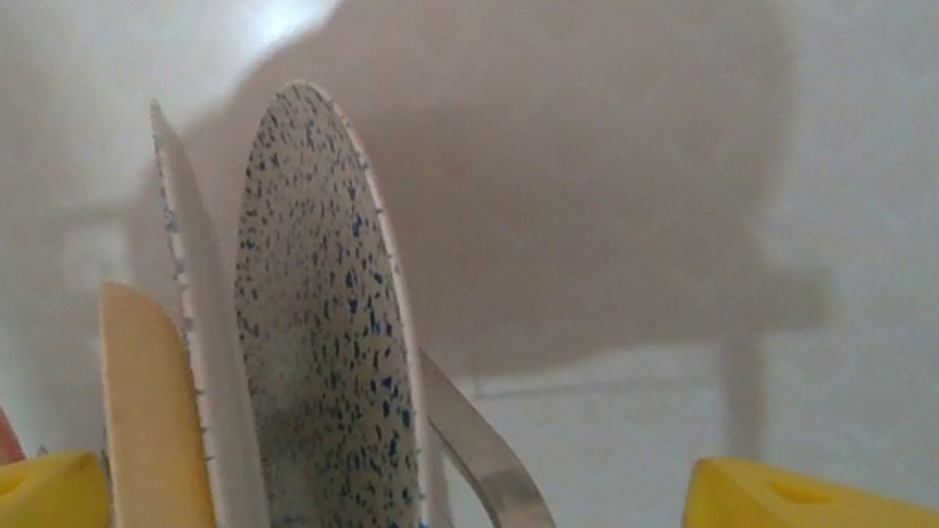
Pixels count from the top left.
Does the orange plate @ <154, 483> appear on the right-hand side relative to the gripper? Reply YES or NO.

NO

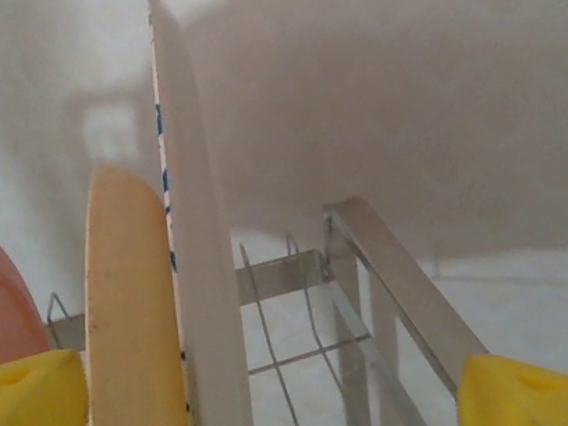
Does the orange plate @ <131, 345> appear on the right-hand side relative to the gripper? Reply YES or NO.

NO

